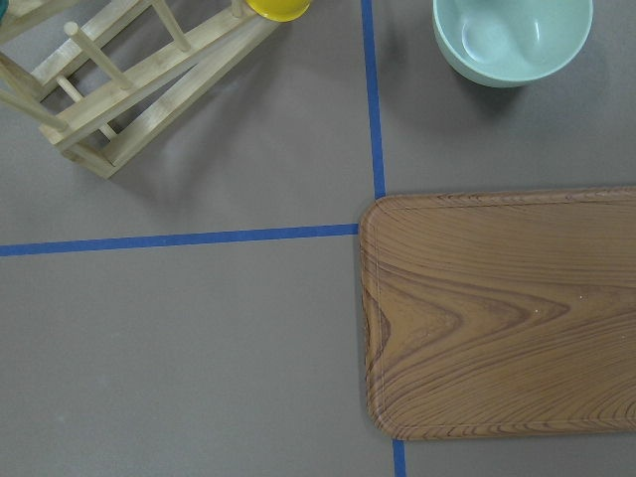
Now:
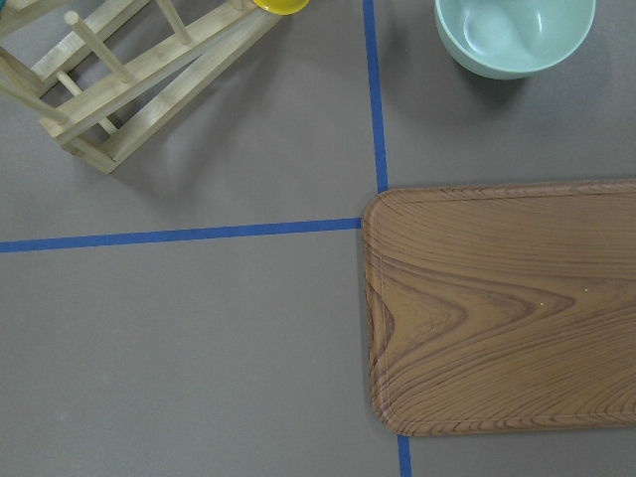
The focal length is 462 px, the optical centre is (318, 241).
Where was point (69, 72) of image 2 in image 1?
[69, 76]
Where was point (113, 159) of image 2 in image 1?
[113, 164]
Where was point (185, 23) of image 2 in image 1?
[184, 30]
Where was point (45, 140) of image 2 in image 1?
[44, 145]
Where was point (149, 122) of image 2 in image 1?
[148, 127]
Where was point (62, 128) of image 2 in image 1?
[61, 136]
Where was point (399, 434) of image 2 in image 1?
[394, 438]
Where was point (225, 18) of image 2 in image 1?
[224, 25]
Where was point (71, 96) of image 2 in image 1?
[71, 102]
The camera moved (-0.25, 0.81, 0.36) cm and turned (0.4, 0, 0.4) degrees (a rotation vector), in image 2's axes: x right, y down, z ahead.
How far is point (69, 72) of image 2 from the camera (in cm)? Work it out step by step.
Match in image 1: (69, 76)
Lens distortion: small
Corrected for the turn = (69, 76) rotated by (-0.4, 0, -0.4) degrees = (68, 81)
Disparity in y = 81 − 72 = 9 px, too small to triangulate
Estimated depth ≈ 44.4 cm
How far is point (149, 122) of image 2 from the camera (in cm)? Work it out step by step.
Match in image 1: (148, 127)
Lens distortion: small
Corrected for the turn = (148, 127) rotated by (-0.4, 0, -0.4) degrees = (148, 132)
Disparity in y = 132 − 122 = 10 px
Pixels from centre = 132 − 241 = -109 px
Depth = (focal length × move down − pixels from centre × move ahead) / disparity = (462 × 0.81 − (-109) × 0.36) / 10 = (374.22 − (-39.24)) / 10 = 413.46 / 10 = 41.3 cm
